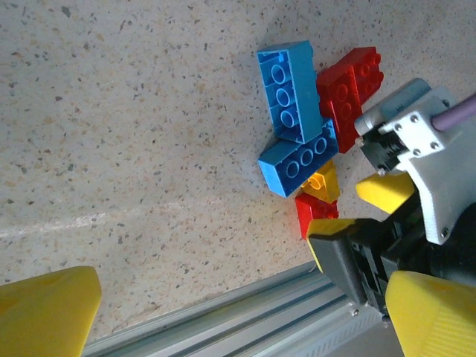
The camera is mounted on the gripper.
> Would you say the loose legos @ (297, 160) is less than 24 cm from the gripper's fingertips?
Yes
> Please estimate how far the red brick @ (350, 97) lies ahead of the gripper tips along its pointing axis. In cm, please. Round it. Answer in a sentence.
For the fingertips to be even with the red brick @ (350, 97), the arm must advance 17 cm.
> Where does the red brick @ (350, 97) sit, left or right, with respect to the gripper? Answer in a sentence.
To reach the red brick @ (350, 97), the hand has to go right.
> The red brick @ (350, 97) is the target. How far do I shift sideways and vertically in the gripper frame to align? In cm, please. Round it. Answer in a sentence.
The in-plane displacement from the gripper axis to the red brick @ (350, 97) amounts to 9 cm to the right and 3 cm up.
